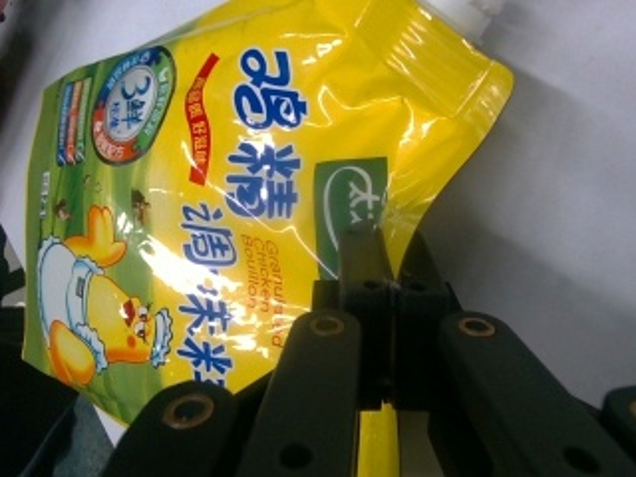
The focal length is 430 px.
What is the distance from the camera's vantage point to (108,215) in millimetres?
149

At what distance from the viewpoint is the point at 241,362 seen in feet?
0.367

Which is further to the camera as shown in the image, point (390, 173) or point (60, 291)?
point (60, 291)

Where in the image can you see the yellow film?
(410, 213)

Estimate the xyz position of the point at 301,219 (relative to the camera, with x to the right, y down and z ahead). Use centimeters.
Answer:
(-0.4, -0.4, 10.1)

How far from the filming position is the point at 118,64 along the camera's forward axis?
15.5 cm

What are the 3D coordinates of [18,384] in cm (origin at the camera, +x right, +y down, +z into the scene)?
(-22.8, 11.2, 33.6)

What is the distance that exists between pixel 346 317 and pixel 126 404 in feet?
0.369

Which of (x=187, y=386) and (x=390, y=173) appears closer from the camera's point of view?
(x=187, y=386)

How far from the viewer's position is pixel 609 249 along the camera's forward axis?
0.309 ft

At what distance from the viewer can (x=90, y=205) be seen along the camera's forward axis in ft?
0.523

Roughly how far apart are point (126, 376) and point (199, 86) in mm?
98

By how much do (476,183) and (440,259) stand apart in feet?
0.070

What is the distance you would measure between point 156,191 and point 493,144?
0.098 m

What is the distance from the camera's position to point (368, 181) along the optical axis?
0.309 feet

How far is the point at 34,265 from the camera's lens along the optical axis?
0.184 m

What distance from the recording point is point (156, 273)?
12.9 centimetres

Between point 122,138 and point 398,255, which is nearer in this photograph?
point 398,255
